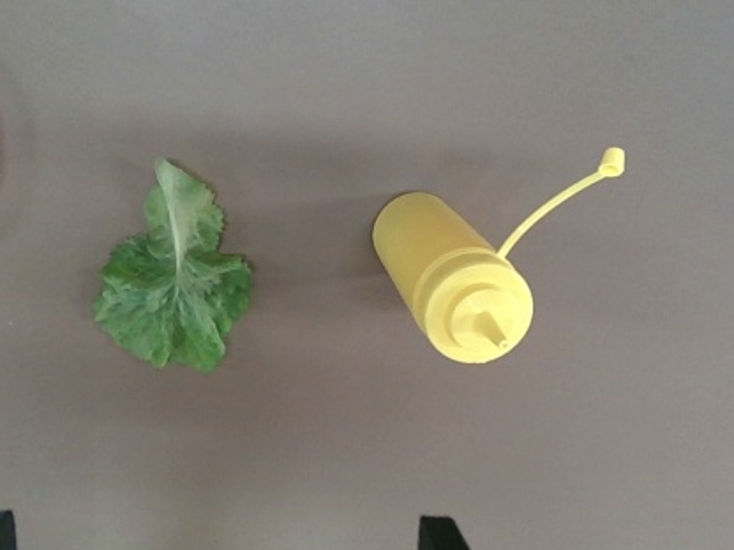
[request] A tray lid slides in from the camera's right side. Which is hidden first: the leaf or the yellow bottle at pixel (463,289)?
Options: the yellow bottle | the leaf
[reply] the yellow bottle
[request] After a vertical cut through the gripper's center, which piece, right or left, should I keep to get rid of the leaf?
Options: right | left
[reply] right
